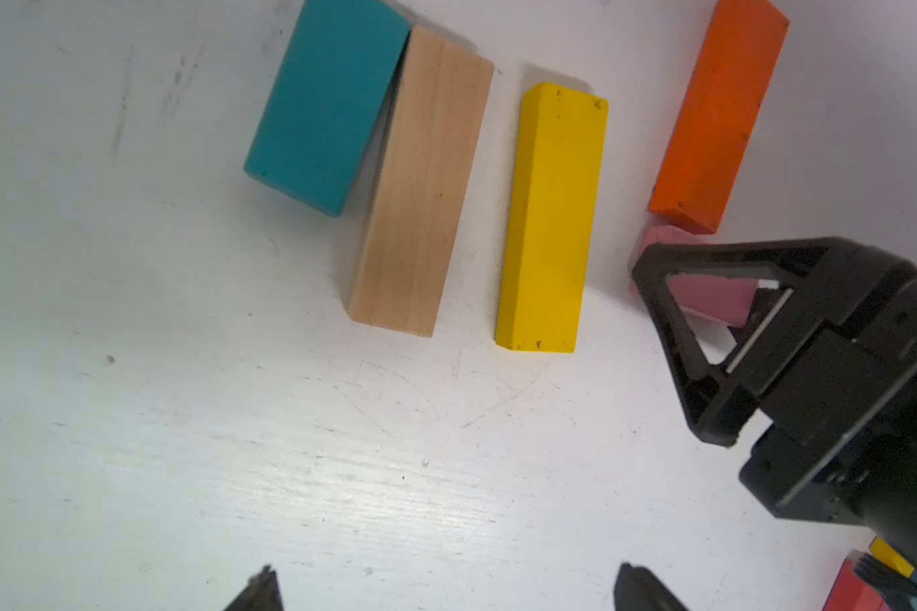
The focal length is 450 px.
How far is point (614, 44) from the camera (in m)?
0.174
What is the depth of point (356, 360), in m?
0.160
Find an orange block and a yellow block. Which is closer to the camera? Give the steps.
Orange block: pixel (727, 87), depth: about 18.0 cm
Yellow block: pixel (564, 115), depth: about 15.8 cm
Depths: 15.8 < 18.0
Closer to the camera: yellow block
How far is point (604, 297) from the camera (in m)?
0.192
